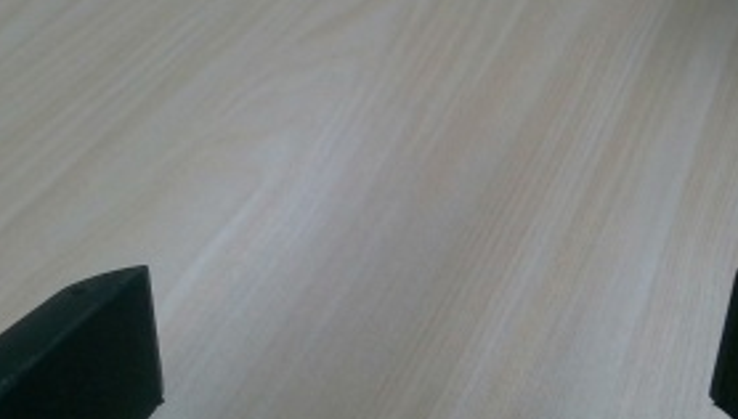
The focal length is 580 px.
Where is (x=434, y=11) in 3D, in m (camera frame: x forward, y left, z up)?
(0.246, -0.027, 0.082)

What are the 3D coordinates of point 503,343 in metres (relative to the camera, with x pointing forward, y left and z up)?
(0.160, -0.038, -0.038)

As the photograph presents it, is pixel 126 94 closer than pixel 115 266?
No

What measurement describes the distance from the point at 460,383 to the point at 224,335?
0.222 ft

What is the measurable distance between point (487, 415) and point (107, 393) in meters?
0.104

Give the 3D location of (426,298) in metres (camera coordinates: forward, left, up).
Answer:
(0.169, -0.017, -0.026)

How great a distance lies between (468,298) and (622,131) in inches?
3.63

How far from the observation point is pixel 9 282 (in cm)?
17.4

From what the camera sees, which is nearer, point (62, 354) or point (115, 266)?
point (62, 354)

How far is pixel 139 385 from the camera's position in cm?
8.1

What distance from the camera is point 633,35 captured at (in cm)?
23.9

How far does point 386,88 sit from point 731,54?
14.2cm

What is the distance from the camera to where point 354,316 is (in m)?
0.166

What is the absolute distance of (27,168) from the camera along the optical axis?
0.653ft

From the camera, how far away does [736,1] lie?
25.0 centimetres

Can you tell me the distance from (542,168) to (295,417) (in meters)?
0.116

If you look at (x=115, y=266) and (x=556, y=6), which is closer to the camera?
(x=115, y=266)

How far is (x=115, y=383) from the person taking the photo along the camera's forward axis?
75mm

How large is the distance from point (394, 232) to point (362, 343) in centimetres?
3.9

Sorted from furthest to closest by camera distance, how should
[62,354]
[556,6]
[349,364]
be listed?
[556,6] → [349,364] → [62,354]

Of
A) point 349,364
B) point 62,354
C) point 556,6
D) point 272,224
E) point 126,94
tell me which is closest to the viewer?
point 62,354

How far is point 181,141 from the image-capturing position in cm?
20.5

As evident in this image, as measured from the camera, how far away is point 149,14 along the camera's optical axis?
0.805ft
